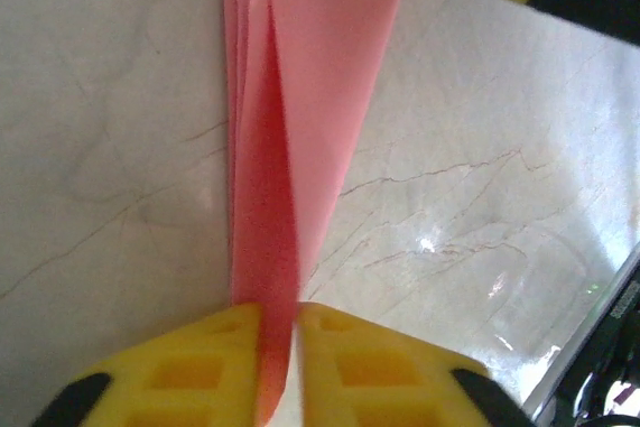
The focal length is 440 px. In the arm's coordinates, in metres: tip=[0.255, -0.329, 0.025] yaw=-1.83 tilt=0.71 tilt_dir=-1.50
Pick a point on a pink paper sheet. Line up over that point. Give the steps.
Pink paper sheet: pixel (307, 34)
Spot straight below the gripper: (271, 320)
Gap right in the picture ≈ 0.009 m
Gap up in the picture ≈ 0.060 m
Picture right, in the arm's axes = (cos(yaw), sin(yaw)) = (cos(-1.83), sin(-1.83)) = (-0.256, -0.967)
Picture up, in the arm's axes = (-sin(yaw), cos(yaw)) = (0.967, -0.256)
Move = gap right × picture right + gap up × picture up = 0.009 × (-0.256, -0.967) + 0.060 × (0.967, -0.256) = (0.056, -0.024) m
Goal = tip + move = (0.255, -0.329) + (0.056, -0.024) = (0.311, -0.353) m
Distance to move = √(0.056² + (-0.024)²) = 0.061 m
Lined up already (within 0.02 m)? 0.061 ≥ 0.02, so no
